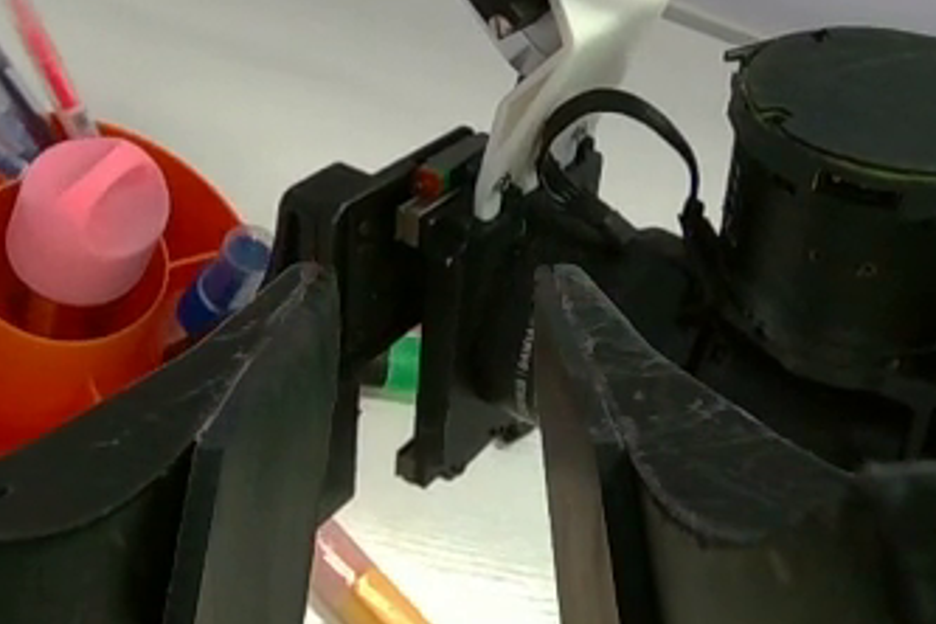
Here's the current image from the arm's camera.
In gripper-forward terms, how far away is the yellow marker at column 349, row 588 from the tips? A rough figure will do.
I'd say 6 cm.
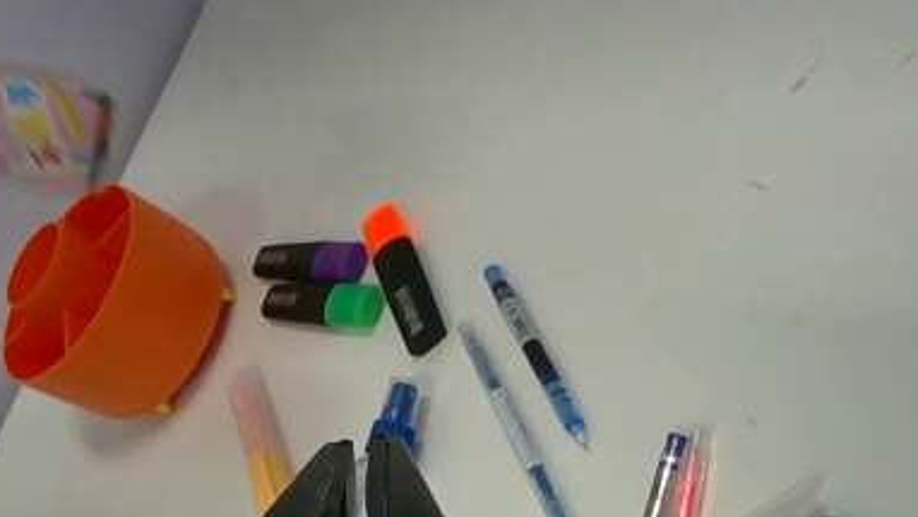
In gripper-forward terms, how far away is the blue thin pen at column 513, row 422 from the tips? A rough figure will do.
I'd say 17 cm.
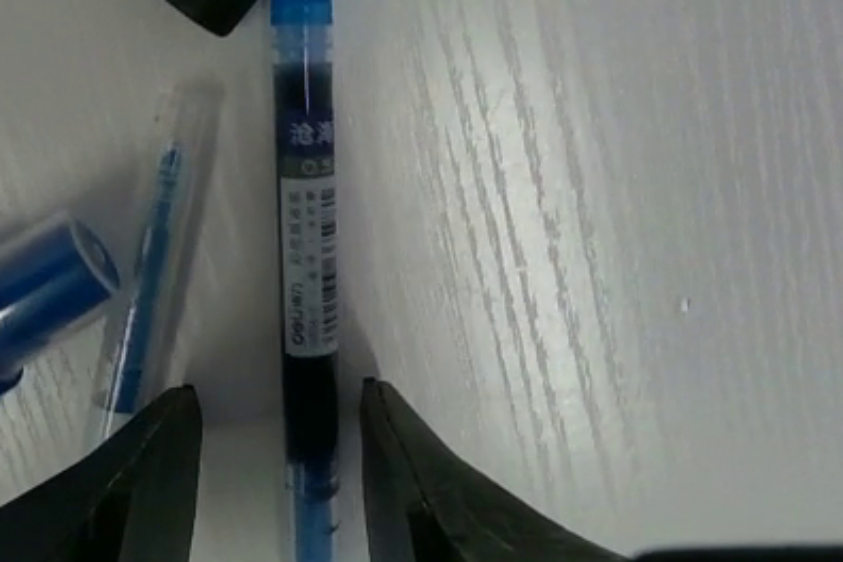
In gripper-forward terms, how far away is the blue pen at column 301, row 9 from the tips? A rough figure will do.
I'd say 3 cm.
